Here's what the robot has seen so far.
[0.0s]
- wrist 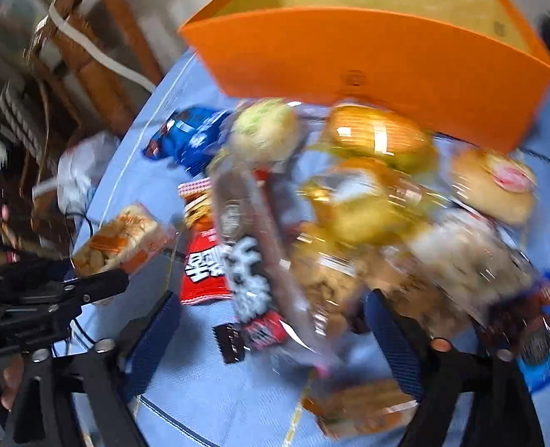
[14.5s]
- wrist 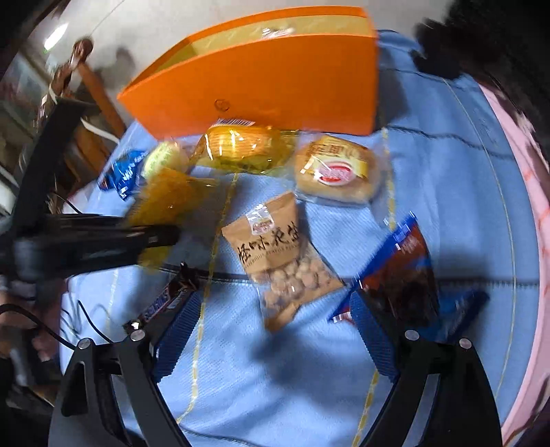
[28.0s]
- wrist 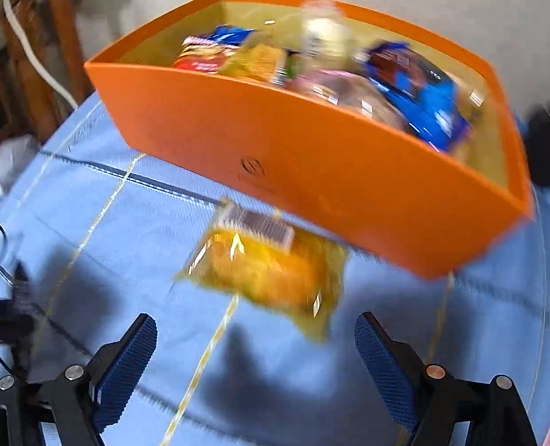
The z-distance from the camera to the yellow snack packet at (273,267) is 6.4 inches.
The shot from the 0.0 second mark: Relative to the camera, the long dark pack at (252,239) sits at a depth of 5.2 inches.
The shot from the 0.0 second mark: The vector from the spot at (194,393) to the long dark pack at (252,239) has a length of 6.6 inches.
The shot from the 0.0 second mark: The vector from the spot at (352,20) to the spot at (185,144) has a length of 7.5 inches.
